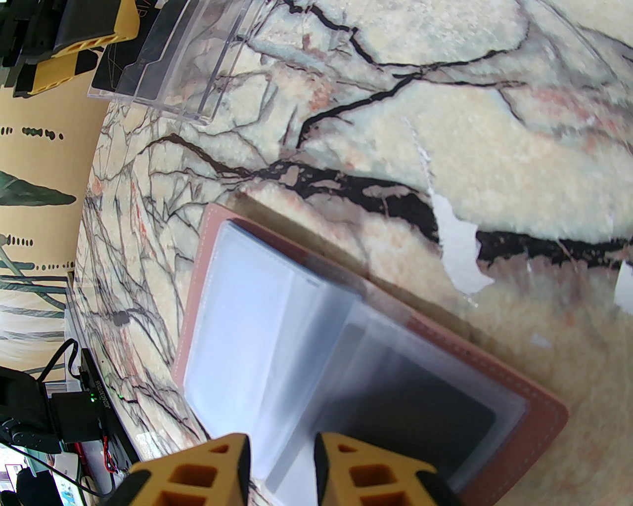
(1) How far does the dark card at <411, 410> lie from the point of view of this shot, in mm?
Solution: 76
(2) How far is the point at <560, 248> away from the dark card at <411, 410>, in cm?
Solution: 5.9
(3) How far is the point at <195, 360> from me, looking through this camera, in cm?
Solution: 15.3
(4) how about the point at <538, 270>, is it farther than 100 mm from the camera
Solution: No
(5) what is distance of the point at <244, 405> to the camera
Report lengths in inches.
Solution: 4.9
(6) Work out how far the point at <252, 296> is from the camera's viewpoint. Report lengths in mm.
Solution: 120
